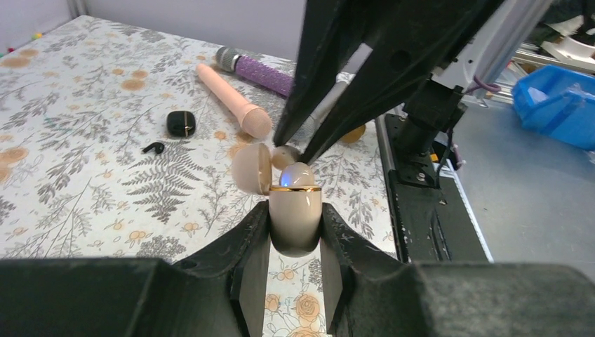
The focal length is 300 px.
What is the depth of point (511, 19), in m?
0.683
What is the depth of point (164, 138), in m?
0.470
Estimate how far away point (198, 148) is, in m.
0.469
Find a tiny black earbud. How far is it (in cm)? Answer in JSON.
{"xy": [158, 145], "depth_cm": 44.2}
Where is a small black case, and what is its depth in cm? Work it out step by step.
Position in the image: (180, 119)
Opposite edges: (166, 123), (195, 123)
Size in the image = 195 - 166 = 29 px
True size ≈ 4.3 cm
Depth = focal length * true size / size in the image = 300 * 4.3 / 29 = 44.5 cm
